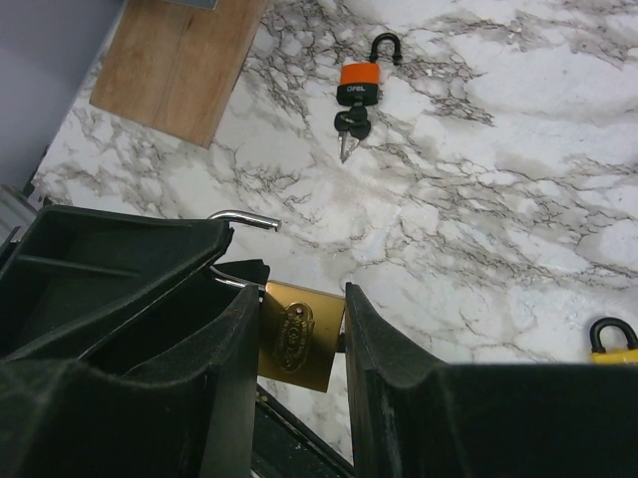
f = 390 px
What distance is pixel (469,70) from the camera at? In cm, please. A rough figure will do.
41 centimetres
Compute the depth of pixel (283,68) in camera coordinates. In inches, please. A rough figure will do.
19 inches
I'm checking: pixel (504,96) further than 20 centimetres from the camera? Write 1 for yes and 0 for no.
1
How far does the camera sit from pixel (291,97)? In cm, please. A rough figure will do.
47 centimetres
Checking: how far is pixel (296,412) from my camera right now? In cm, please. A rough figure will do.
43 centimetres
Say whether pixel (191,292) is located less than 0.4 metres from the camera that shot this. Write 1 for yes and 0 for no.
1
